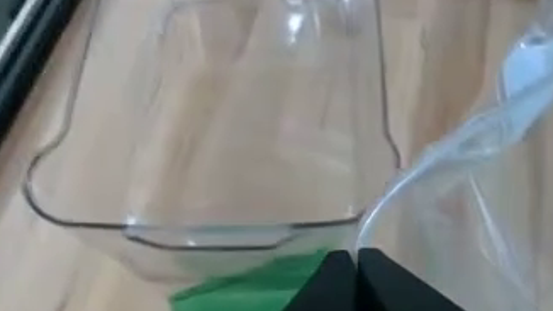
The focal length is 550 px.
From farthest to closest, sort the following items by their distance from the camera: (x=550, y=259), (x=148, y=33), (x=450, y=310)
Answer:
(x=148, y=33), (x=550, y=259), (x=450, y=310)

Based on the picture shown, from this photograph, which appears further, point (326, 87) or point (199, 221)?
point (326, 87)

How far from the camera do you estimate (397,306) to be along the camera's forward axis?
77 millimetres

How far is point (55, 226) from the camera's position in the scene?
0.35 m

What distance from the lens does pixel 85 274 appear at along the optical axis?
0.34 metres

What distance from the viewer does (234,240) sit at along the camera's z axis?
1.119 ft

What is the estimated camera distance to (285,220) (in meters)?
0.35

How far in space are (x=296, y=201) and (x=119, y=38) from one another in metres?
0.20

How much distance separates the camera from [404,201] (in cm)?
34.6

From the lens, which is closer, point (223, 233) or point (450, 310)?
point (450, 310)

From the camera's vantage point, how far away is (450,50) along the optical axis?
0.41 m

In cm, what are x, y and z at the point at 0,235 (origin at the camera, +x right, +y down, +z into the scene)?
(-17.5, 5.1, 35.5)

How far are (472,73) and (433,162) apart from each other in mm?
81

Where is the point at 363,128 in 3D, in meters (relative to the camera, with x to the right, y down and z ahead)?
(0.060, -0.018, 0.376)

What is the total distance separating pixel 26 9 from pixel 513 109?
0.37 meters

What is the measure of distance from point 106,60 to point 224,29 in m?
0.09

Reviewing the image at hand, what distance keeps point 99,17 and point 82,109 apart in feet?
0.28

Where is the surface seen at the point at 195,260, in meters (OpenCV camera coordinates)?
(-0.049, 0.064, 0.337)

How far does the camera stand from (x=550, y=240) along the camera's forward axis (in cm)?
32.6

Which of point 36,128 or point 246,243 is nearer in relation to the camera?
point 246,243

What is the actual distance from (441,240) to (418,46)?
15.3 centimetres

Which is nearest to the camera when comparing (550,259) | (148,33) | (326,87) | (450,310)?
(450,310)

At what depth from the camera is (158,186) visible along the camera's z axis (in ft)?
1.20
